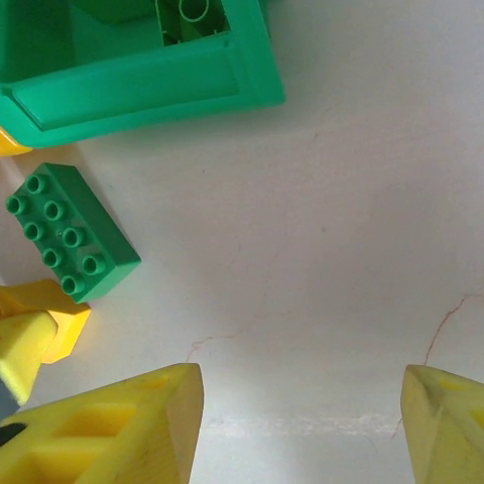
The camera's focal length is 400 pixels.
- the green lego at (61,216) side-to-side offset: Left: 112 millimeters.
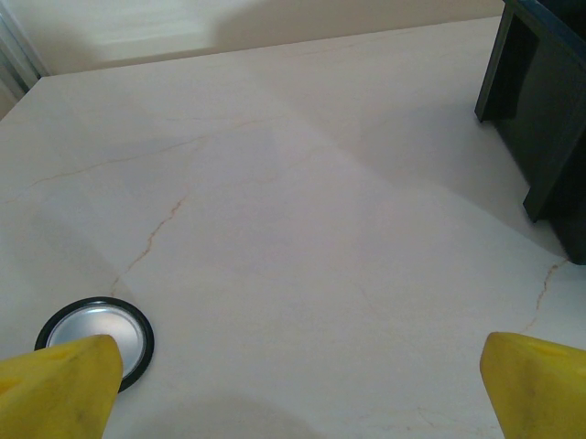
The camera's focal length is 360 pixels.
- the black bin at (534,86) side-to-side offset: Right: 122 millimeters.
